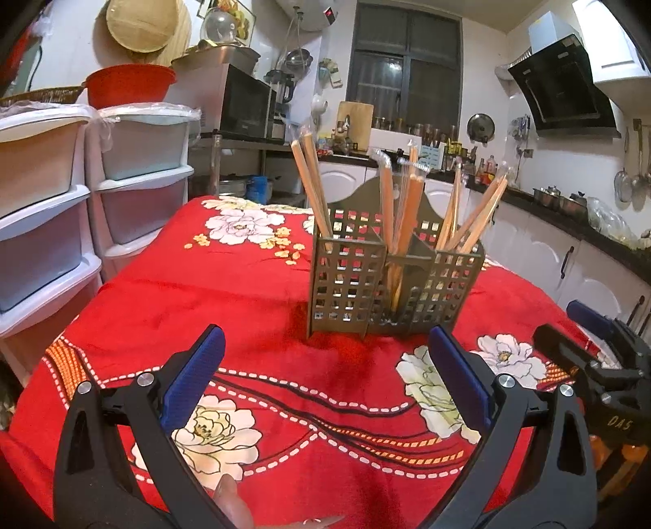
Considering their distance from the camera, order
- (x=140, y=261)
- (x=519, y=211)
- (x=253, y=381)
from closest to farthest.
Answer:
(x=253, y=381) → (x=140, y=261) → (x=519, y=211)

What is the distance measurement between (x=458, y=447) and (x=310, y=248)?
1.233 ft

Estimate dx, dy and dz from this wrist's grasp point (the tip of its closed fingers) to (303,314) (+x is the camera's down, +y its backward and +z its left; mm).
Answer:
(26, -142, 24)

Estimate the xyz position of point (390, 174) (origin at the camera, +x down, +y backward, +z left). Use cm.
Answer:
(-5.8, -16.2, -4.5)

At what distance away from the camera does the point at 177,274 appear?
306mm

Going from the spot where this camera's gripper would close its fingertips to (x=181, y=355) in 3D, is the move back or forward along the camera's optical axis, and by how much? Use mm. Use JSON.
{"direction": "back", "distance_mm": 49}

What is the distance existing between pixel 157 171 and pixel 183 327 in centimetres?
52.8

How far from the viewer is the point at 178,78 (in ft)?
2.10

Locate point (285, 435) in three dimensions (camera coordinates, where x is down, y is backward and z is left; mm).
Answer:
(122, -142, 28)

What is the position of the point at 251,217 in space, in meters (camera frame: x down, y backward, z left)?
(-0.090, -0.518, 0.157)

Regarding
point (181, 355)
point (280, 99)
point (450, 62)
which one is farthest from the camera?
point (450, 62)

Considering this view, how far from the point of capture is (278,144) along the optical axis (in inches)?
47.31

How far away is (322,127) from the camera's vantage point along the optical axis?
2.11 meters

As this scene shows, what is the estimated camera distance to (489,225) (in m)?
1.31

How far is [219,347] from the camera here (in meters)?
0.11

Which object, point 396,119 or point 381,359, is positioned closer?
point 381,359

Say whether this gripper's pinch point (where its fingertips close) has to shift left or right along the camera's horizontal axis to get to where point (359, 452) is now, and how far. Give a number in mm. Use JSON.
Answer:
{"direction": "right", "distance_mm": 24}

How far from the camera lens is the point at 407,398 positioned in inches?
6.93

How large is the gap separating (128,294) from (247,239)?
0.24 m

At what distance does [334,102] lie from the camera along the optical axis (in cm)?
201.1

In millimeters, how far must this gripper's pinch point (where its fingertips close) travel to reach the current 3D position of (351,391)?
93

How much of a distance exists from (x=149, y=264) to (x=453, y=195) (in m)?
0.44

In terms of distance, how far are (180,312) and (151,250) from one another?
0.20 meters

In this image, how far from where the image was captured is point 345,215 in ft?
0.89

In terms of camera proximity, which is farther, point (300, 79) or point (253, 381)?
point (300, 79)

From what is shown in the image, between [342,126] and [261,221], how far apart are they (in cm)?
168.1

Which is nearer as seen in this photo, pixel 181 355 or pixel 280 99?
pixel 181 355
